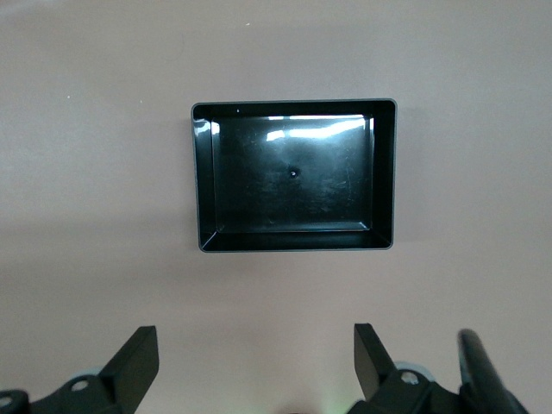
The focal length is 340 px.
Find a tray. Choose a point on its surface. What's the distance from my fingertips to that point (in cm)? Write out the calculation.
Where the fingertips would meet: pixel (256, 329), depth ≈ 16.4 cm
Tray: pixel (294, 176), depth ≈ 63.3 cm
Forward = object depth - fingertip depth = 63.3 - 16.4 = 46.9 cm
Right of the fingertips ≈ 4.2 cm
Down from the fingertips ≈ -12.0 cm
Straight-line distance = √(forward² + right² + down²) = √(46.9² + 4.2² + (-12.0)²) = 48.6 cm
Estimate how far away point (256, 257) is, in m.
0.660
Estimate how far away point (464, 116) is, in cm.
60.6
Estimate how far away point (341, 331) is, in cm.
67.7
